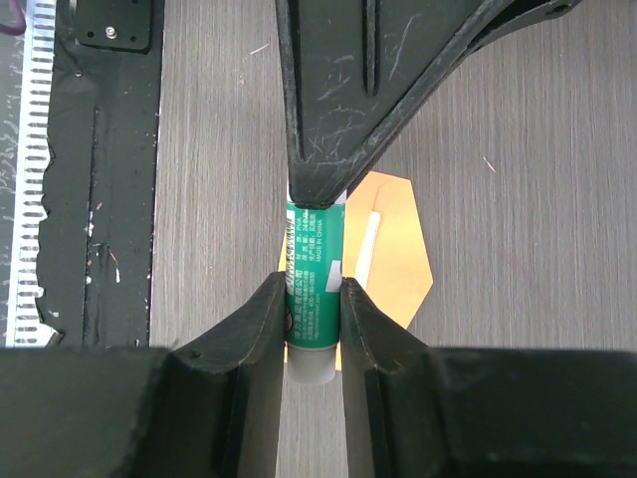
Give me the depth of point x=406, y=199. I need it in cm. 43.7 cm
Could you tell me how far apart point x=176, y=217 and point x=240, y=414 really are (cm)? 36.4 cm
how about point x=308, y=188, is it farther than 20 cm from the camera nope
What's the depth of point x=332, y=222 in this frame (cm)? 12.4 cm
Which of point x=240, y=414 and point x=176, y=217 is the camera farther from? point x=176, y=217
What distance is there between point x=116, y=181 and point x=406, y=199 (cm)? 30.5 cm
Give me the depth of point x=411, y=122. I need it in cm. 44.5 cm
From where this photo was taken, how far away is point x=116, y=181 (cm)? 38.9 cm
